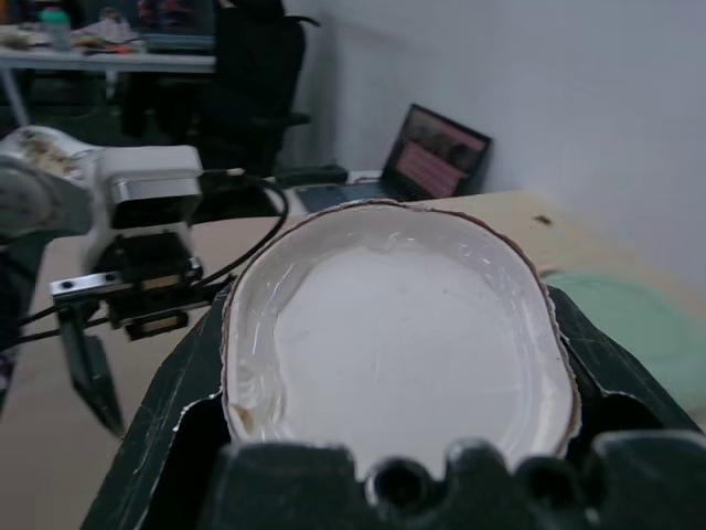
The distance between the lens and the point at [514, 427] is 2.6 in.
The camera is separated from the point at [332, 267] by 3.3 in.
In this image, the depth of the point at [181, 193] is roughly 9.0 in.
